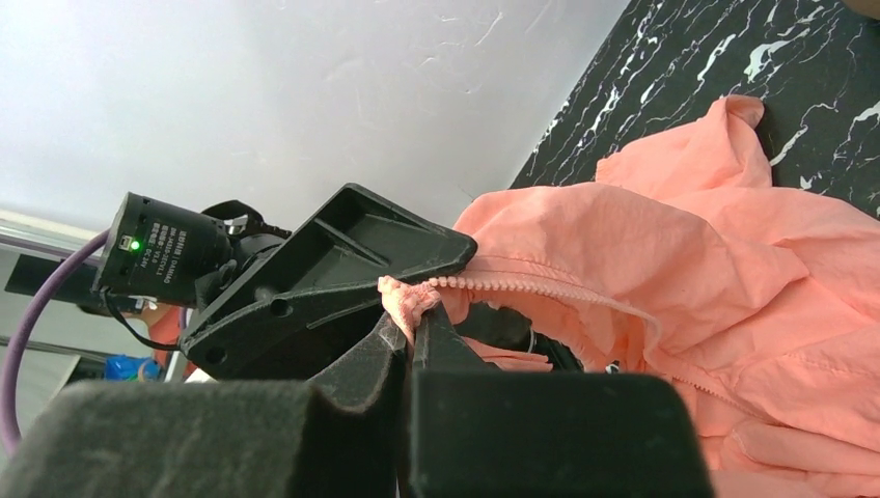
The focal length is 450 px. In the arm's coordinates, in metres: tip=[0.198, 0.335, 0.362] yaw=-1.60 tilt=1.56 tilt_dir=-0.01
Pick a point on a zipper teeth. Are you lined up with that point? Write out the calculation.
Zipper teeth: pixel (487, 284)
Where the gripper would land if lowered vertically: (847, 438)
Offset right in the image ≈ 0.005 m, after correcting for the viewing angle (in raw pixels, the point is left of the landing spot)
Offset up in the image ≈ 0.015 m
Image right, in the arm's axes = (cos(yaw), sin(yaw)) = (cos(-1.60), sin(-1.60)) = (-0.029, -1.000)
Image up, in the arm's axes = (-sin(yaw), cos(yaw)) = (1.000, -0.029)
Move = offset right × image right + offset up × image up = 0.005 × (-0.029, -1.000) + 0.015 × (1.000, -0.029) = (0.015, -0.005) m
New position = tip + move = (0.198, 0.335) + (0.015, -0.005) = (0.213, 0.330) m
Length of the move = √(0.015² + (-0.005)²) = 0.016 m
Lined up (within 0.02 m)? 0.016 < 0.02, so yes
